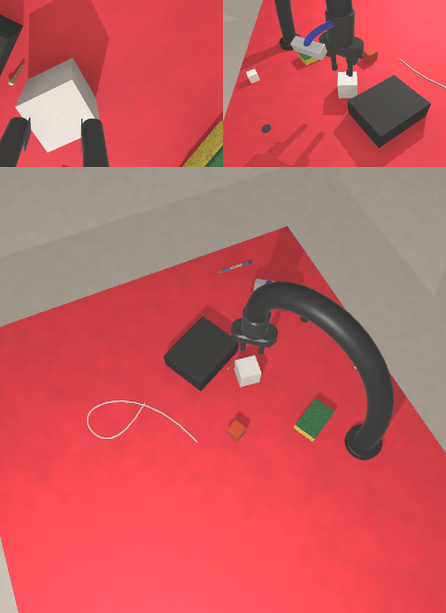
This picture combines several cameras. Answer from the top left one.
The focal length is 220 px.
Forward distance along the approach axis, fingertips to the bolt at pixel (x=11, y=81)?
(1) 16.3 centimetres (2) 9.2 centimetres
2

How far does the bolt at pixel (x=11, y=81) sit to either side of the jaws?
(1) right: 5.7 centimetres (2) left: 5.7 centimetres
2

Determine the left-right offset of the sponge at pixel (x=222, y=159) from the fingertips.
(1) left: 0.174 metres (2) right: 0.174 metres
2

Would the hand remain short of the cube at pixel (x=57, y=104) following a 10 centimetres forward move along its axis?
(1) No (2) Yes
1

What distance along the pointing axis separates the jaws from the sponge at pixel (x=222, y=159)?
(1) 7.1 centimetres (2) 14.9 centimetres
1

